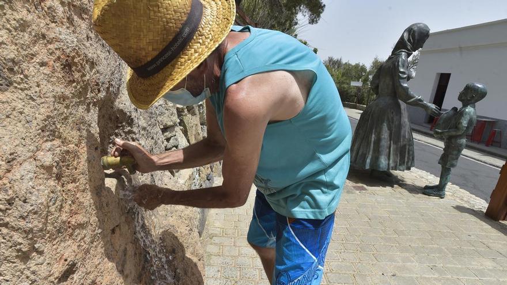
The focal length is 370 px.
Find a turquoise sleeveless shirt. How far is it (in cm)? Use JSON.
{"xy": [298, 138], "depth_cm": 113.7}
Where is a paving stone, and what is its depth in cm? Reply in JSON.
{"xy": [460, 272], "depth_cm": 220.6}
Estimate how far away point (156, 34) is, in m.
0.94
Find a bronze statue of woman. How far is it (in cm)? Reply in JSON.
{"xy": [390, 113], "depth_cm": 351.5}
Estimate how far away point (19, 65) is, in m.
0.89
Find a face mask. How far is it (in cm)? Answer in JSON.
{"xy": [187, 95], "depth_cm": 108.1}
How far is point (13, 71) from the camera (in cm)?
88.3
